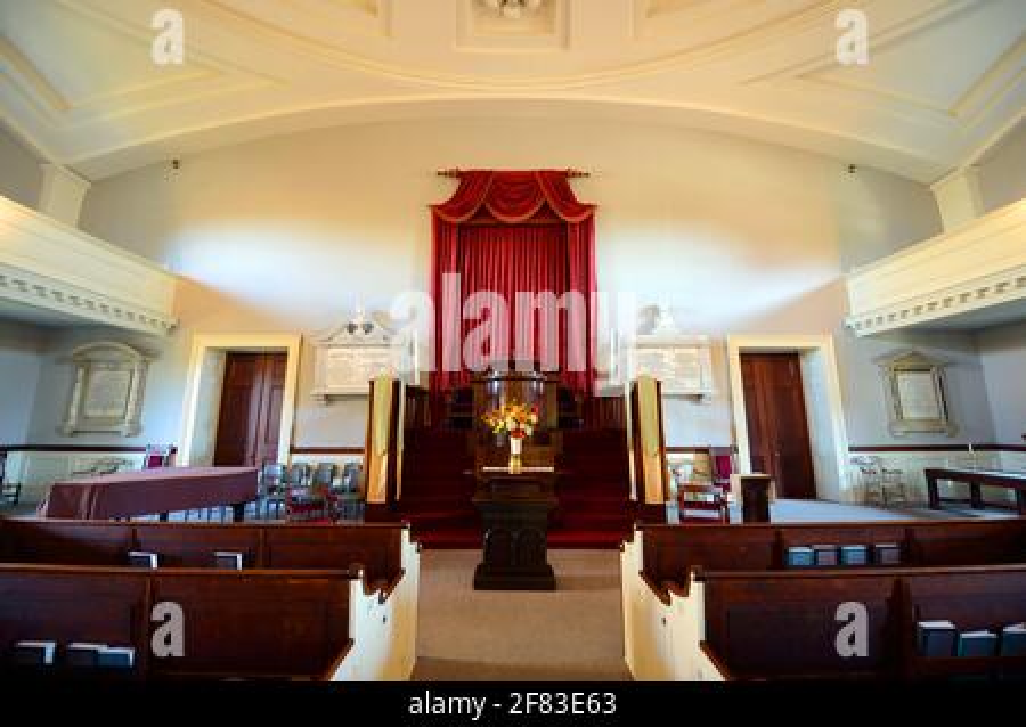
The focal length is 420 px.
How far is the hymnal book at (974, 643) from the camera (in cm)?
141.9
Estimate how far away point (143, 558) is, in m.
1.95
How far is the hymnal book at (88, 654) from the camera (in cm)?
135.4
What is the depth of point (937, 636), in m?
1.41
